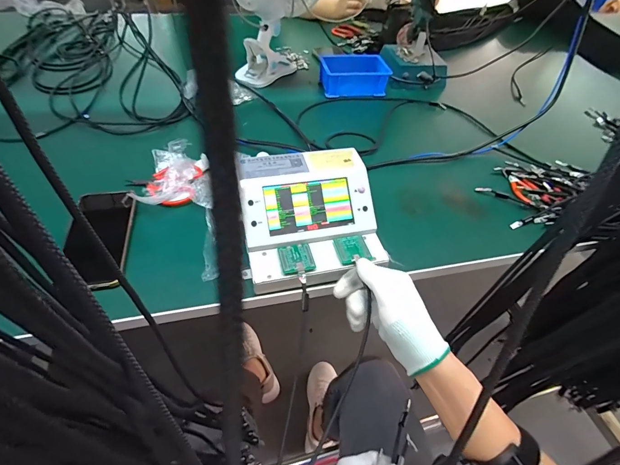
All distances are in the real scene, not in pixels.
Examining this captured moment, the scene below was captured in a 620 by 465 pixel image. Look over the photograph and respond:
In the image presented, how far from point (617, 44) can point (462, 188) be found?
0.911 m

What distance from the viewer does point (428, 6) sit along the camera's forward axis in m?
0.713

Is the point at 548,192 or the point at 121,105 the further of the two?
the point at 121,105

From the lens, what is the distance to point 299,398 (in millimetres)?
1059

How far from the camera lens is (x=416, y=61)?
2.486 ft

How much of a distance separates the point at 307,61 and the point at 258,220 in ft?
1.930

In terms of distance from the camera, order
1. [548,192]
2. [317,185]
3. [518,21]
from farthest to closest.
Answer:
[518,21], [548,192], [317,185]

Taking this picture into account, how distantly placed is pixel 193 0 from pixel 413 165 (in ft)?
4.793

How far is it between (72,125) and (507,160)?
77.6 cm

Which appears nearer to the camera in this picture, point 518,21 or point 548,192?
point 548,192

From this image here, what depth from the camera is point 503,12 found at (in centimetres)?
108.9

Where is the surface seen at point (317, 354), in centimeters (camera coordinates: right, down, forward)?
(2.4, 42.4, 113.0)

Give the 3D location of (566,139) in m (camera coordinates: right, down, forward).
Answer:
(0.598, -0.215, 0.776)

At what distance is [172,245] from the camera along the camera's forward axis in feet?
1.580

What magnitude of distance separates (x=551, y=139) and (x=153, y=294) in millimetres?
927

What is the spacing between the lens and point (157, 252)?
1.532ft

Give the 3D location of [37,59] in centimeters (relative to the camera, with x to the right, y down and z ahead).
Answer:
(-59.2, -37.5, 71.2)

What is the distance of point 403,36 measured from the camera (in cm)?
81.2

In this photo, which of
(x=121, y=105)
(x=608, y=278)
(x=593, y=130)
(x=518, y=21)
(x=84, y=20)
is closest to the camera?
(x=608, y=278)

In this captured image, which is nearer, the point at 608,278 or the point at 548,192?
the point at 608,278

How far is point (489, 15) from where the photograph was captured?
1.118 m

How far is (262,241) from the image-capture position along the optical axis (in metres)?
0.401

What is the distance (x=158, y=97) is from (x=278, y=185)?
0.420m
